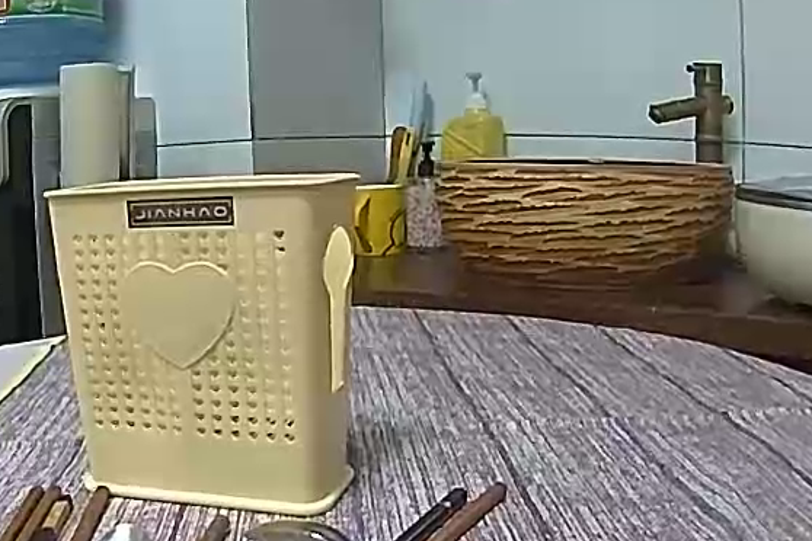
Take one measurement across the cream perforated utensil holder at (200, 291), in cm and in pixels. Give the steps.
True size ≈ 15.6 cm
Edge pixels: (202, 179), (202, 502)
Apparent size = 502 - 179 = 323 px
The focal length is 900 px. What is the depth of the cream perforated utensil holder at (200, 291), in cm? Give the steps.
Depth = focal length * true size / apparent size = 900 * 15.6 / 323 = 43.5 cm
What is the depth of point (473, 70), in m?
1.361
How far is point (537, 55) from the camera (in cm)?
131.0
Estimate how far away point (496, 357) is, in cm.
71.4
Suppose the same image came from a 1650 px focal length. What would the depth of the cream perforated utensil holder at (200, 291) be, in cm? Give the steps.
Depth = focal length * true size / apparent size = 1650 * 15.6 / 323 = 79.7 cm
